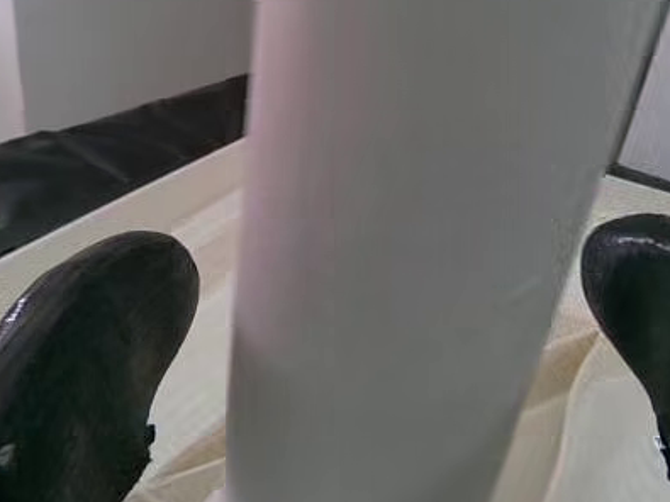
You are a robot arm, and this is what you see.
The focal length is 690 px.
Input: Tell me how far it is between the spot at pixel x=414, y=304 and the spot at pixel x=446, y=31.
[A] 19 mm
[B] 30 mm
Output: [B] 30 mm
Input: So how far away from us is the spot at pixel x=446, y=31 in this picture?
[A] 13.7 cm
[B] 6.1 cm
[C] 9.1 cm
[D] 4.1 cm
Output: [B] 6.1 cm
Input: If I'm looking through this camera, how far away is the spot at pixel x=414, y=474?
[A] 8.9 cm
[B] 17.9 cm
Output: [A] 8.9 cm
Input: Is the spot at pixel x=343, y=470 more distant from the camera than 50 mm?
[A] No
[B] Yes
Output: [B] Yes
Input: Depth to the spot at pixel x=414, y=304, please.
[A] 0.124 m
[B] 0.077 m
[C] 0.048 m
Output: [B] 0.077 m
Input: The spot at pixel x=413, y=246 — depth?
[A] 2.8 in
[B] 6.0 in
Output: [A] 2.8 in
